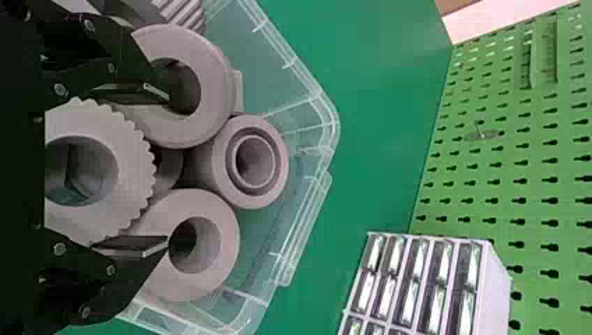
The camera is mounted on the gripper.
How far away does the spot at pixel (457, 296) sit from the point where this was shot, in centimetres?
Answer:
44.9 centimetres.
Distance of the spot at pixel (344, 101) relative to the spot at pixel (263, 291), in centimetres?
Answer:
44.2 centimetres.
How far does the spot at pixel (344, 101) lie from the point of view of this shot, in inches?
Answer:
24.2 inches.
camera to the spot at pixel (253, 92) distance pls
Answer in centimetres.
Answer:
37.6 centimetres.
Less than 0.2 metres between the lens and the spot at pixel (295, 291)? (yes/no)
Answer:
No.
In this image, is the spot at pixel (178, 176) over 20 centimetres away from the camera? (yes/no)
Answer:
Yes.
